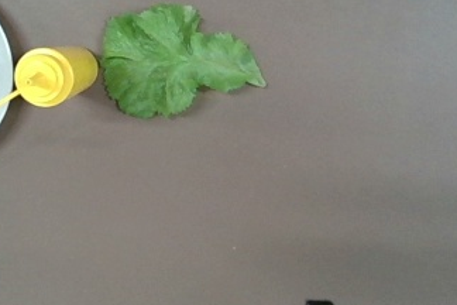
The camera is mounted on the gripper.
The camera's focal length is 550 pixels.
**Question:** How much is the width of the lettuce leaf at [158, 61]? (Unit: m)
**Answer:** Something like 0.142 m.

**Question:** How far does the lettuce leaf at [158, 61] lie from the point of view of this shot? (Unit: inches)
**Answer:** 22.2 in, roughly.

